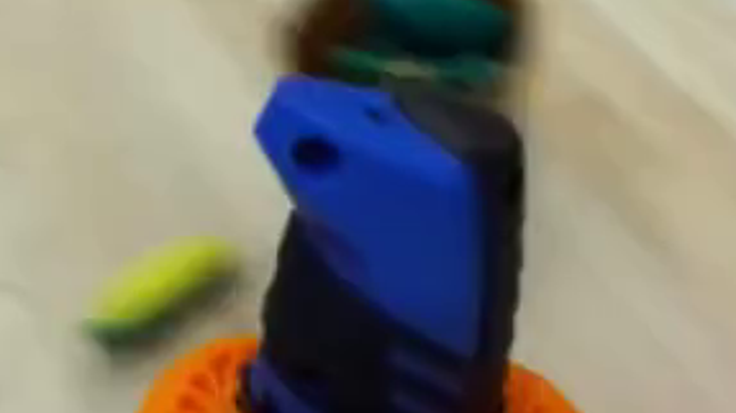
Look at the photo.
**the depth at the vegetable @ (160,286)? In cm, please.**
49.9

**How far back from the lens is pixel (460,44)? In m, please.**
0.522

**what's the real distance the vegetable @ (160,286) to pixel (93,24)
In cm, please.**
26.7

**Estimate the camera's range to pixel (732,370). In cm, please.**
47.8

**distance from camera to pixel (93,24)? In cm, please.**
68.5

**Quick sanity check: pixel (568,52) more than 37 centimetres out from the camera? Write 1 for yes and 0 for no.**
1

